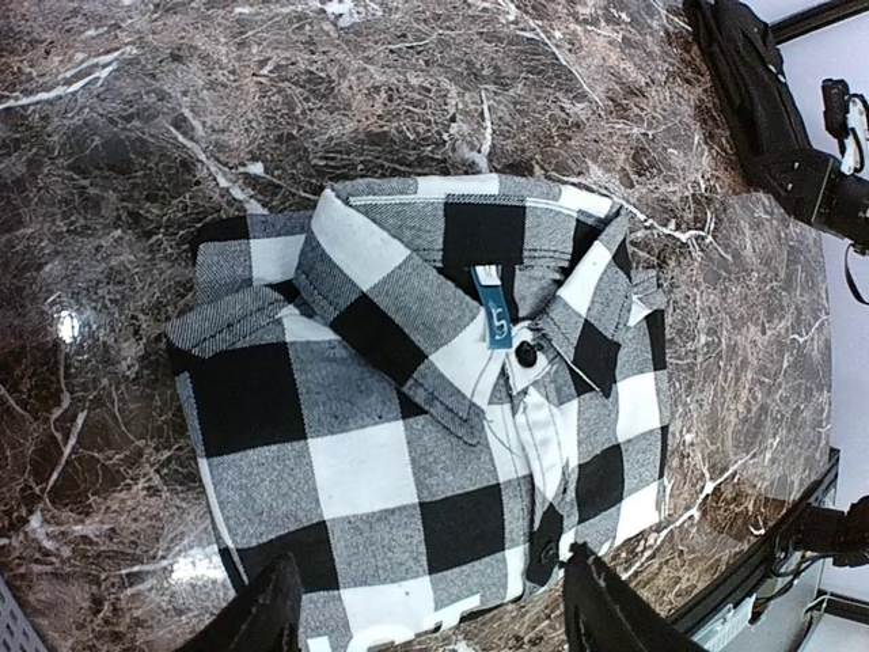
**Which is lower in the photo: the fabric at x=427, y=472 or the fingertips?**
the fingertips

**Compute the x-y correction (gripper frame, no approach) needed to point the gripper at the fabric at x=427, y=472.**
left by 0.1 cm, then down by 3.8 cm

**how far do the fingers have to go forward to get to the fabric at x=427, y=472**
7.8 cm

